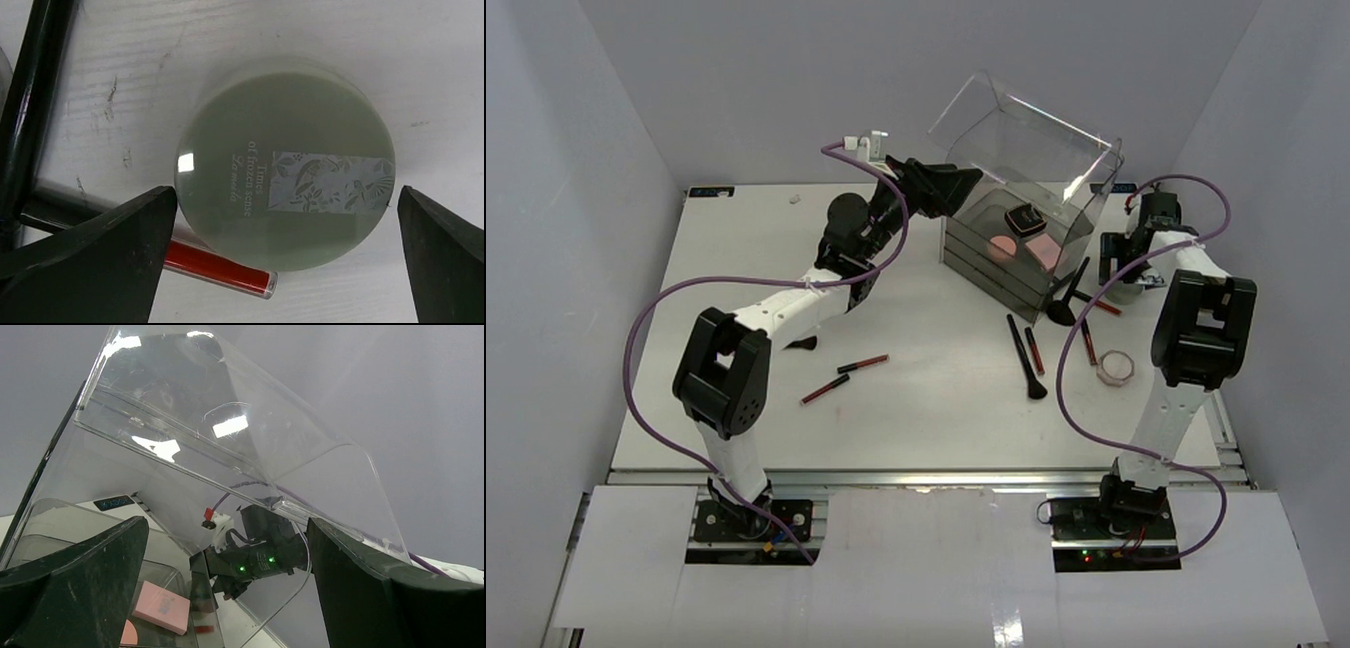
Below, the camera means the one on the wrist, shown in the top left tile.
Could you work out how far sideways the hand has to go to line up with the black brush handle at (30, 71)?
That's 8.5 centimetres left.
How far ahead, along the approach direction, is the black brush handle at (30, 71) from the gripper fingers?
Roughly 2.7 centimetres.
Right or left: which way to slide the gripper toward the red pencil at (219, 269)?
The answer is left.
